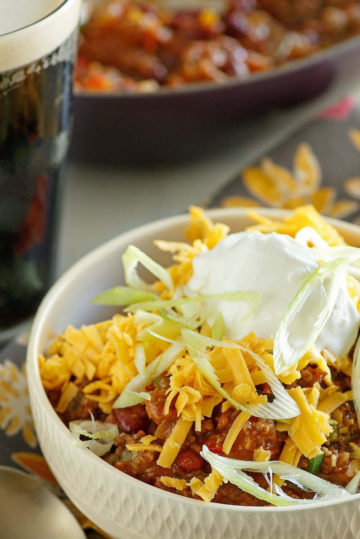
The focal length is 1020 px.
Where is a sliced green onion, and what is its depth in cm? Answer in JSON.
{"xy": [271, 469], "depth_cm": 34.4}
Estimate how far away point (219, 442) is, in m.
0.352
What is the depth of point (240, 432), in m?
0.350
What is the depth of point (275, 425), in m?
0.355
